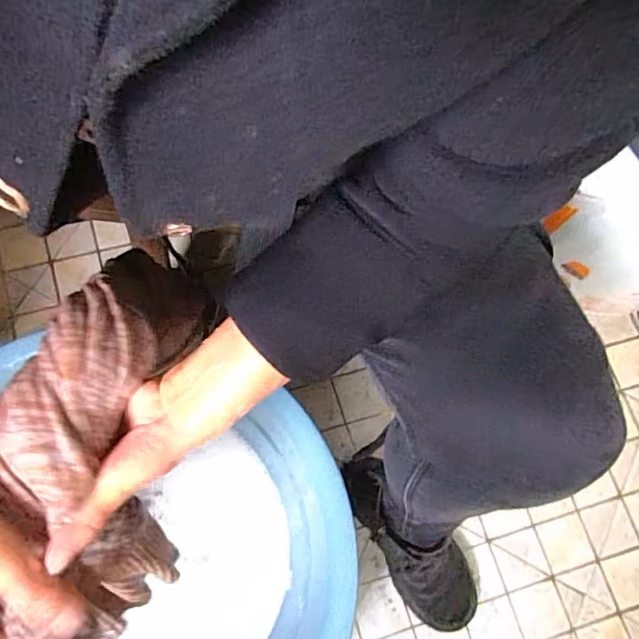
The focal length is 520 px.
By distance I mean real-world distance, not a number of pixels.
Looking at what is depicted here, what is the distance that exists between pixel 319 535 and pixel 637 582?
0.482 metres

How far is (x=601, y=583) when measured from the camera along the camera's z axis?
0.712 meters

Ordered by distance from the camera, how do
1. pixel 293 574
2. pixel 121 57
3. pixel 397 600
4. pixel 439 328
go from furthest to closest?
pixel 397 600 → pixel 293 574 → pixel 439 328 → pixel 121 57

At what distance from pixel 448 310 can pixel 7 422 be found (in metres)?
0.262

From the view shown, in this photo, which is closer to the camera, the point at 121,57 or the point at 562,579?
the point at 121,57

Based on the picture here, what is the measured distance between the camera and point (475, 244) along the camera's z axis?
0.295 metres

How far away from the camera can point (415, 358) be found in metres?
0.318

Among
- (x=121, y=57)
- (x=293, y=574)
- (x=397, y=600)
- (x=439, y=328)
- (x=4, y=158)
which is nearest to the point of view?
(x=121, y=57)

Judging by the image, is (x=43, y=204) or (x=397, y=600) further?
(x=397, y=600)

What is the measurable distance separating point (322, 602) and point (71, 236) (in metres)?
0.611

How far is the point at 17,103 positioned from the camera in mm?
189

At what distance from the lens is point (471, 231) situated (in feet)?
0.944

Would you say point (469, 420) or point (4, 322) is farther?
point (4, 322)

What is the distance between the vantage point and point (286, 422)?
554 mm

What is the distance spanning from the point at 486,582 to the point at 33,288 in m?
0.760

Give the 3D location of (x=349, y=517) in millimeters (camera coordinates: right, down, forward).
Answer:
(30, 201, 510)

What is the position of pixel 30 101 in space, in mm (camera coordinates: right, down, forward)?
(-107, -80, 190)

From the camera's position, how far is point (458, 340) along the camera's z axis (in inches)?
12.18

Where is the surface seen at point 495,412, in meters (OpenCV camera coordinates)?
(0.101, 0.055, 0.305)

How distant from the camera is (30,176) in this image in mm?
214

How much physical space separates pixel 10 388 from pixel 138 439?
0.263ft

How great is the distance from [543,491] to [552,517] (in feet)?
1.670

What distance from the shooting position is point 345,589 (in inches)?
19.29
